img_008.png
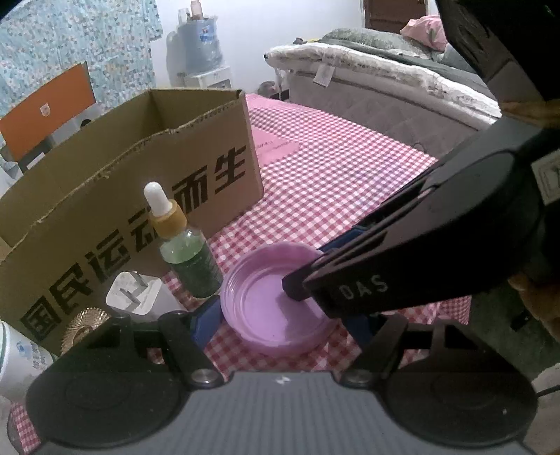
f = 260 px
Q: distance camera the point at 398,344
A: 0.08 metres
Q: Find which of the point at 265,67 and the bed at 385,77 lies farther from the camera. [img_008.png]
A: the point at 265,67
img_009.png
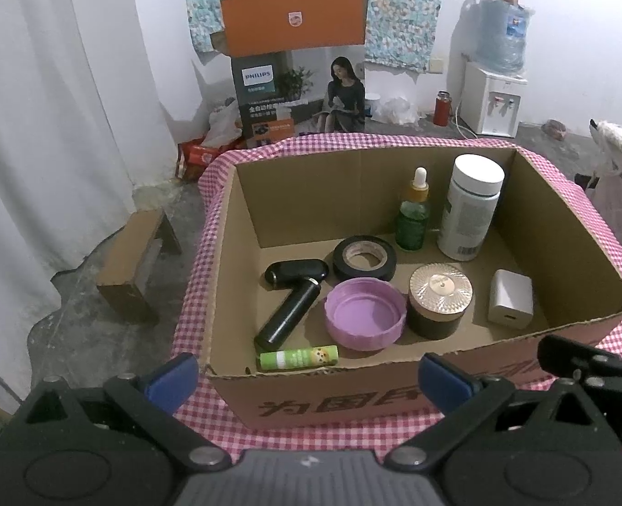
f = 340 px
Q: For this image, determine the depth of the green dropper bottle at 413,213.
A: 0.34 metres
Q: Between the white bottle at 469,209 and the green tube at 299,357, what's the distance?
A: 0.21 metres
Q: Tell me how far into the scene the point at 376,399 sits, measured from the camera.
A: 0.21 metres
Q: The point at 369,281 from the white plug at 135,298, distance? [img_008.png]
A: 0.14 metres
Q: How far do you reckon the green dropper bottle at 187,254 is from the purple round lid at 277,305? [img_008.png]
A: 0.06 metres
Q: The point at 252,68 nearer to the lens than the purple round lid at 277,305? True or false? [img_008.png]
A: false
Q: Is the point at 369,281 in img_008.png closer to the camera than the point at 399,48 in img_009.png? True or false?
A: true
